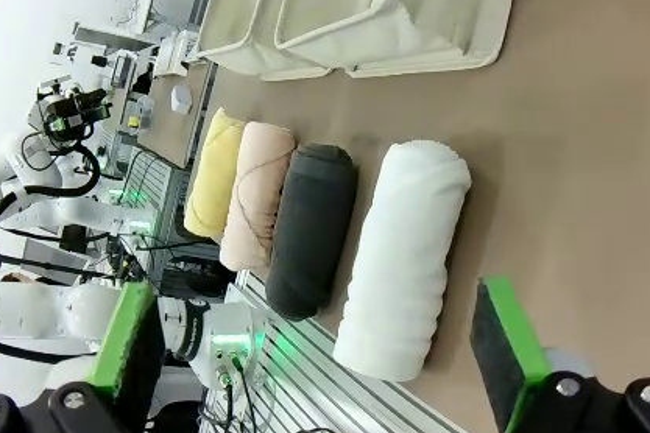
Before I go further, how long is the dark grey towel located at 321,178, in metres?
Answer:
About 0.207 m, I think.
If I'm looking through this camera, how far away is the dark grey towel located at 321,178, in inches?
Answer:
Estimated at 24.9 in.
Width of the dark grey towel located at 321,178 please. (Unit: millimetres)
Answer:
Close to 82 mm.
